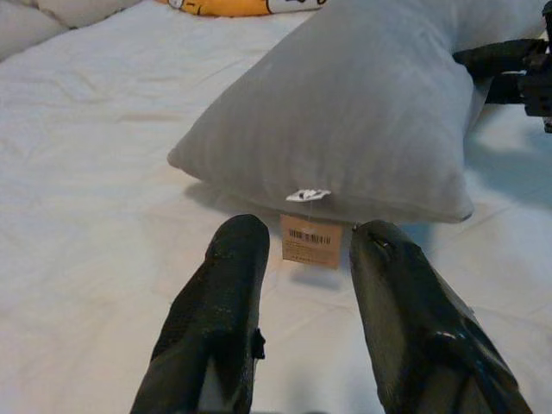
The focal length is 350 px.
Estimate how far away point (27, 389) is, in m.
0.266
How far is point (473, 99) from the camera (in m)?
0.276
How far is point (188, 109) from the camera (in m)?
0.531
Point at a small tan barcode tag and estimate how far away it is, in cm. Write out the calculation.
Location: (312, 241)
Endpoints: (282, 237), (340, 247)
Size in the image = sqrt((340 - 282)**2 + (247 - 237)**2) = 59 px
Real size ~ 4.4 cm
Distance = focal length * real size / size in the image = 350 * 4.4 / 59 = 26.1 cm
